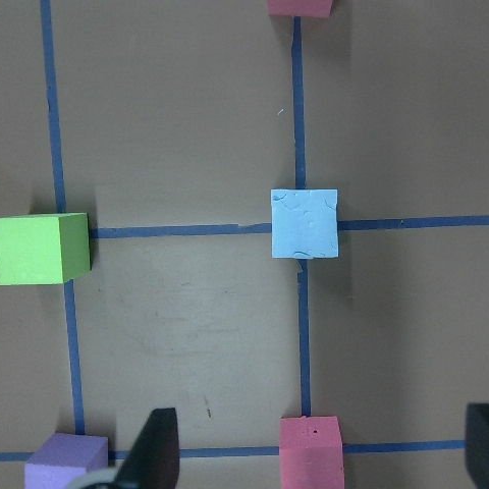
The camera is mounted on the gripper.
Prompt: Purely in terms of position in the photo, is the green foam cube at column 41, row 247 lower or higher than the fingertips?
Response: higher

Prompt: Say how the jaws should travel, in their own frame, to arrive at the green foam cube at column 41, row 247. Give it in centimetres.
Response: left 22.2 / up 3.0 / forward 25.4

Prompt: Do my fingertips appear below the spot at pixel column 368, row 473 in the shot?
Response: no

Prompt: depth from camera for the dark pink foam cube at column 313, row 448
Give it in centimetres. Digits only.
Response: 43.9

